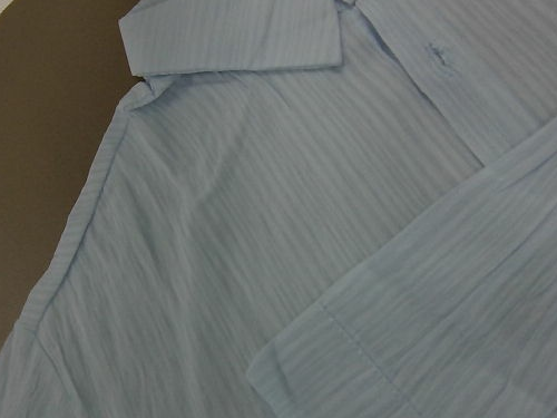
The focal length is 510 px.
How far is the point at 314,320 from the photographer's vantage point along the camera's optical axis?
0.225 metres

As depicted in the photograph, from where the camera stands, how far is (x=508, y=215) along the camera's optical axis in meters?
0.204

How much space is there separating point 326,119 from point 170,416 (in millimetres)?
159

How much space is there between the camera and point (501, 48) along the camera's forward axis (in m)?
0.220

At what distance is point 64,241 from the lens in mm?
289

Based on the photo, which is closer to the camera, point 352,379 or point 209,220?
point 352,379

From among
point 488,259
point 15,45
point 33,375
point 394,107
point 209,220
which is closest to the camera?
point 488,259

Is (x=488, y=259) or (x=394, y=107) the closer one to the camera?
(x=488, y=259)

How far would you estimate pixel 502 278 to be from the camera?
200 millimetres

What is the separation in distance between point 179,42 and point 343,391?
0.198 meters

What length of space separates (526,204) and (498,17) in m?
0.082

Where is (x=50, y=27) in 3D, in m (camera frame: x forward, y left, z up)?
(0.328, 0.147, 0.117)

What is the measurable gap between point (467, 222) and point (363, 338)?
0.063 metres

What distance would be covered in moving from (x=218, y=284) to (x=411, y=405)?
10.1 cm

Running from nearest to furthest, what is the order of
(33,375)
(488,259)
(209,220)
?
(488,259) < (209,220) < (33,375)

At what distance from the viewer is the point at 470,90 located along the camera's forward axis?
0.723 feet

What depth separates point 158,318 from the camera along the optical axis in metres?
0.256

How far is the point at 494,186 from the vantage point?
0.208m

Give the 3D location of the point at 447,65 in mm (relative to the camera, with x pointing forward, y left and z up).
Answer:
(226, -72, 62)

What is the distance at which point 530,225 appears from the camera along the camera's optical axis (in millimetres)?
200

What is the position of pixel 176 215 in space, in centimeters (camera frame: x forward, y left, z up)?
(26.4, 5.3, -0.3)

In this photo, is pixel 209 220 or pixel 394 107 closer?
pixel 394 107

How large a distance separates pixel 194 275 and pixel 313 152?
0.084m
